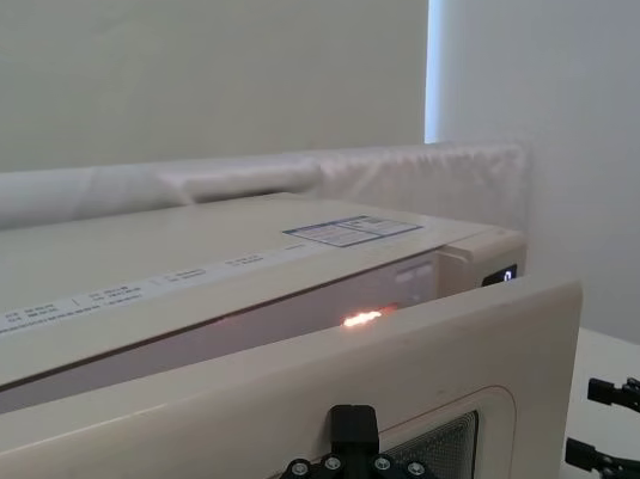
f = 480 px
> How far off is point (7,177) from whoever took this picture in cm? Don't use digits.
forty centimetres
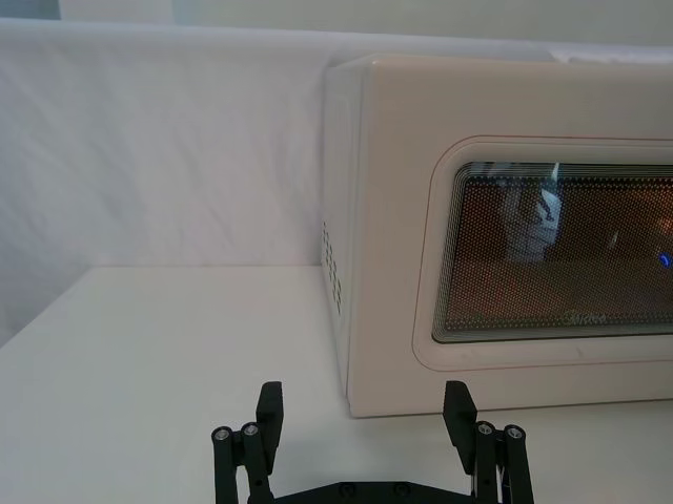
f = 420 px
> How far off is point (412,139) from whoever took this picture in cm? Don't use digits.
twenty-two centimetres
